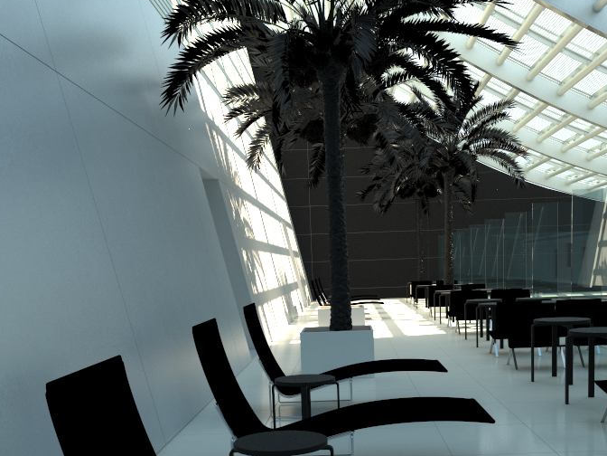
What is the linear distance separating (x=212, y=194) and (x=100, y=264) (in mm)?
8678

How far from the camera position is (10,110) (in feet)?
18.6

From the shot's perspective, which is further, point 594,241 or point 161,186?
point 594,241

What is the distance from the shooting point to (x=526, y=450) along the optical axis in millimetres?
6060

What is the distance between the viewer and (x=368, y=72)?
11.4m

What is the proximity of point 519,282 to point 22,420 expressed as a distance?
16.0 metres

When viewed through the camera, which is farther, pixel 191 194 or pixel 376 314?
pixel 376 314

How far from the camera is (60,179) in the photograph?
626 cm

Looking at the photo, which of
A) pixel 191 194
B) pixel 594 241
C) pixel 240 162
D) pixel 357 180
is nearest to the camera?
pixel 191 194

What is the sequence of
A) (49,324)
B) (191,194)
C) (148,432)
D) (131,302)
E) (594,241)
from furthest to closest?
(594,241), (191,194), (131,302), (148,432), (49,324)

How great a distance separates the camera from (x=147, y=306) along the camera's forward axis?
25.0ft

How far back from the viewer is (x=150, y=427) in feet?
21.4

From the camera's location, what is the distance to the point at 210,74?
62.3 feet

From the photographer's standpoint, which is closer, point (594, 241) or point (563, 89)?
point (594, 241)

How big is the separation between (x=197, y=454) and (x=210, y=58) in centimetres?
714

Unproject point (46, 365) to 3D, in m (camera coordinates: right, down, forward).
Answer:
(-1.59, 0.85, 4.87)

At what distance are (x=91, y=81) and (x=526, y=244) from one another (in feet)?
43.2

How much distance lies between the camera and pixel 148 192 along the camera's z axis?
910 centimetres

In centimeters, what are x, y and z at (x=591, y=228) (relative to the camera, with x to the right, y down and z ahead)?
(482, 0, 1321)

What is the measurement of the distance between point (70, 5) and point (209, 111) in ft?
28.2

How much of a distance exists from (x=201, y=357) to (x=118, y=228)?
2.52 meters

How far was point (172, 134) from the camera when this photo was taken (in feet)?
38.5

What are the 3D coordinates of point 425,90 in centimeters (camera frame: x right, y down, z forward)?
(439, -479, 2930)
